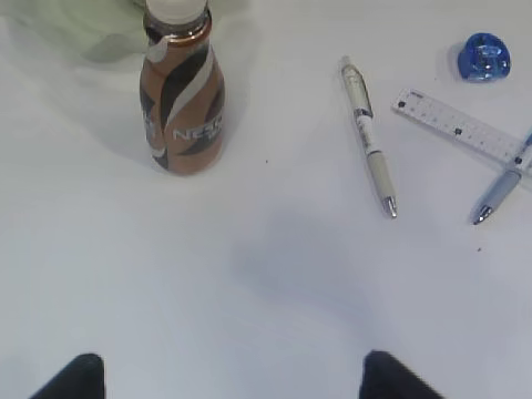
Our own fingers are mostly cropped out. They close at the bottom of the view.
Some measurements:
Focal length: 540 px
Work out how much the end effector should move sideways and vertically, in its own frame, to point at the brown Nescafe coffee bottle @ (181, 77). Left by 28 mm; up by 52 mm.
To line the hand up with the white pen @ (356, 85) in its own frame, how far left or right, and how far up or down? Right by 105 mm; up by 35 mm.
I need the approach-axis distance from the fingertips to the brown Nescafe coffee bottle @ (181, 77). Approximately 225 mm.
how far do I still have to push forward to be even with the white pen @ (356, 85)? Approximately 366 mm.
